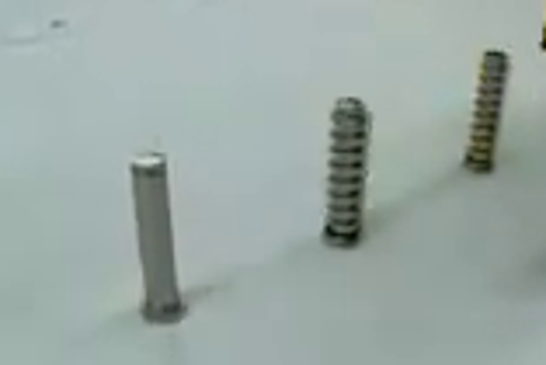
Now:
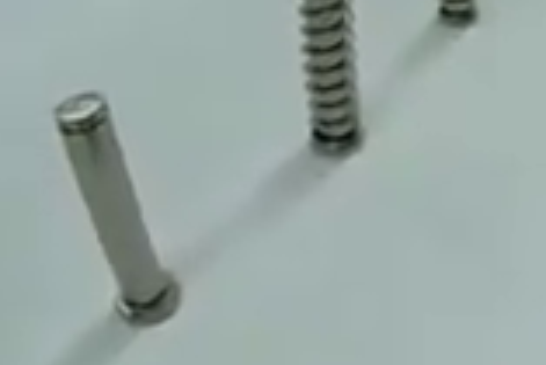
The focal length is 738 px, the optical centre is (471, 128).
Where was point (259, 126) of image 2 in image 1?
[289, 207]
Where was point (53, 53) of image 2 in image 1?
[153, 112]
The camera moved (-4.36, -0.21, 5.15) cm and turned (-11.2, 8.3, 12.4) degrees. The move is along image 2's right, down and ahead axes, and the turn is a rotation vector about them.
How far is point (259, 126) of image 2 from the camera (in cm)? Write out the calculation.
In image 1: (289, 207)
Lens distortion: too large to triangulate
Depth ≈ 23.4 cm
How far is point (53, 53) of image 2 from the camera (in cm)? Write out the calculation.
In image 1: (153, 112)
Lens distortion: too large to triangulate
Depth ≈ 27.9 cm
